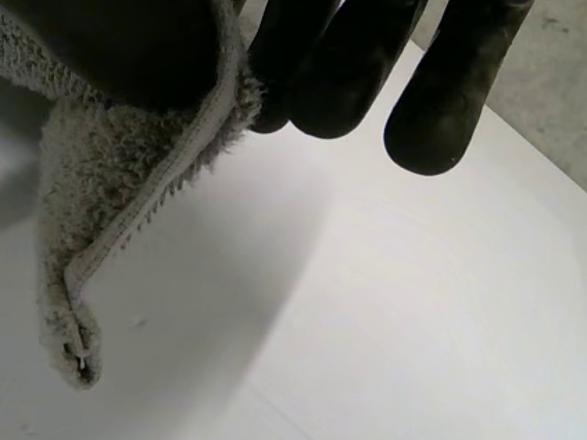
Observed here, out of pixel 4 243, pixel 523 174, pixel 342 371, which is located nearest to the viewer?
pixel 4 243

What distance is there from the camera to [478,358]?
0.27m

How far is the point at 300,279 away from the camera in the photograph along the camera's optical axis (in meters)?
0.22

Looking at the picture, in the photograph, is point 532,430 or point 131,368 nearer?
point 131,368

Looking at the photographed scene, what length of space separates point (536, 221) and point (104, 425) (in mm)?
402

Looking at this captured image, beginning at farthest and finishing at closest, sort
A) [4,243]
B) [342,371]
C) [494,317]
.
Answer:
[494,317]
[342,371]
[4,243]

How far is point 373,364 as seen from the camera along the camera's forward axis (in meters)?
0.22

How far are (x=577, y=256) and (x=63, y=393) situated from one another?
44.3 cm

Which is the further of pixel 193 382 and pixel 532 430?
pixel 532 430

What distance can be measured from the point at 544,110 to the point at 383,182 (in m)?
0.40

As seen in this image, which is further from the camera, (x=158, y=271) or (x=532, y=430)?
(x=532, y=430)

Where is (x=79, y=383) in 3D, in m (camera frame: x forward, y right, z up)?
(0.141, -0.055, -0.042)

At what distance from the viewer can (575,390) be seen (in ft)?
1.04

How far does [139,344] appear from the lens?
0.16 meters

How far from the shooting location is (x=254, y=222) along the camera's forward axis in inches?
8.92

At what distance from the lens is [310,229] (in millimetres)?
247

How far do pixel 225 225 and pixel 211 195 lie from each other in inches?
0.59

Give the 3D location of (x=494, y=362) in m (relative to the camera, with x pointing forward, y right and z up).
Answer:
(0.278, 0.097, -0.069)

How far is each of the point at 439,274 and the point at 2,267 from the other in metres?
0.21

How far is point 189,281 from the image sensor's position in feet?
0.61

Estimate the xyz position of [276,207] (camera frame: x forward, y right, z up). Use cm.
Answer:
(24.2, -0.8, 0.6)

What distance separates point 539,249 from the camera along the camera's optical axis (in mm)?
418
